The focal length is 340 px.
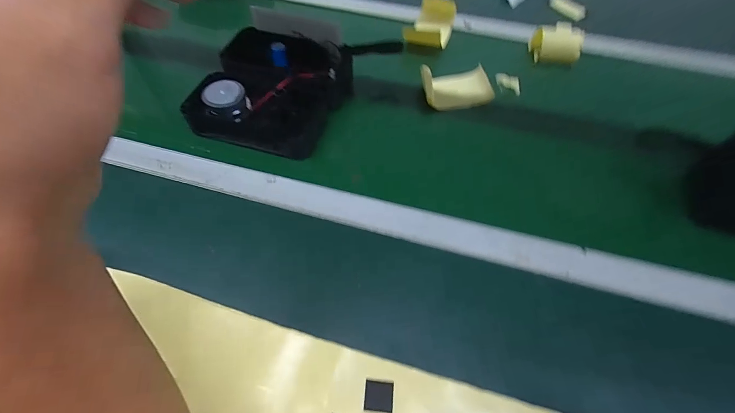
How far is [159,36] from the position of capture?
849 mm

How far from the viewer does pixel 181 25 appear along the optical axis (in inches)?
33.88

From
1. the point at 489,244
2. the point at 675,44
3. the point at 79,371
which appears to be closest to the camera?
the point at 79,371

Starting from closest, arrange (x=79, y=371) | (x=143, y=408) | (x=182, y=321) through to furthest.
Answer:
(x=79, y=371) < (x=143, y=408) < (x=182, y=321)

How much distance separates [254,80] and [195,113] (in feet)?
0.295

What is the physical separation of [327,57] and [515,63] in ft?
1.197

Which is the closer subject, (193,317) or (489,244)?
(193,317)

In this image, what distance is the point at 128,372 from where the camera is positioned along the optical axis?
0.532 feet

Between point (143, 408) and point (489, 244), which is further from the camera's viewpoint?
point (489, 244)

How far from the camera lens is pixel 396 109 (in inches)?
21.22

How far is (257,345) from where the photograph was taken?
308 millimetres

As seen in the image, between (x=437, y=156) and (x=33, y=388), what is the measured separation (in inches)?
18.27

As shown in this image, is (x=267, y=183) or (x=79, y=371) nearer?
(x=79, y=371)

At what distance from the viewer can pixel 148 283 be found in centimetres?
26.7

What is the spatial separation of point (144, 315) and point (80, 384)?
0.130m

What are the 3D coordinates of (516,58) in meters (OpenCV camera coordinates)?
(0.279, -0.278, 0.630)

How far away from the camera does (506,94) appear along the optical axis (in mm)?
533

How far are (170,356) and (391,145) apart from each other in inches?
15.66

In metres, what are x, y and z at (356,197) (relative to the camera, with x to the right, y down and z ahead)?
(-0.014, -0.011, 0.413)

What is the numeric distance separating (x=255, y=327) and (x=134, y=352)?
0.149m

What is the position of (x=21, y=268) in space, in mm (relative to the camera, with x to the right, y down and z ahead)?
(-116, 21, 113)

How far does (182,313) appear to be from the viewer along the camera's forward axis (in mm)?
282

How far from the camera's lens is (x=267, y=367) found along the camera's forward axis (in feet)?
1.004
